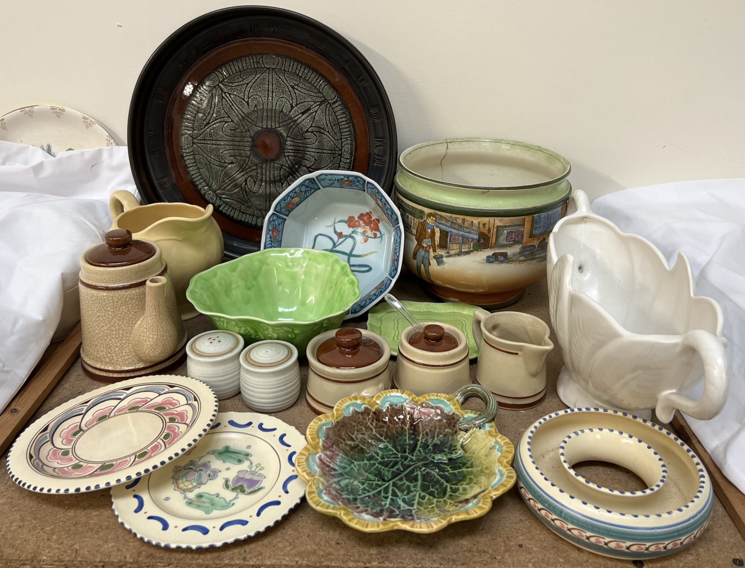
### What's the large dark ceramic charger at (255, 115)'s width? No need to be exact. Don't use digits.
thirty-five centimetres

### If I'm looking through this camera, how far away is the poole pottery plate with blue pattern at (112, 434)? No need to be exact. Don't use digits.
eighty-six centimetres

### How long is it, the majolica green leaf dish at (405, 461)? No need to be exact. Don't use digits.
twenty-one centimetres

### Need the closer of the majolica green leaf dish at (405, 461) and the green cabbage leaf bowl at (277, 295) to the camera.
the majolica green leaf dish

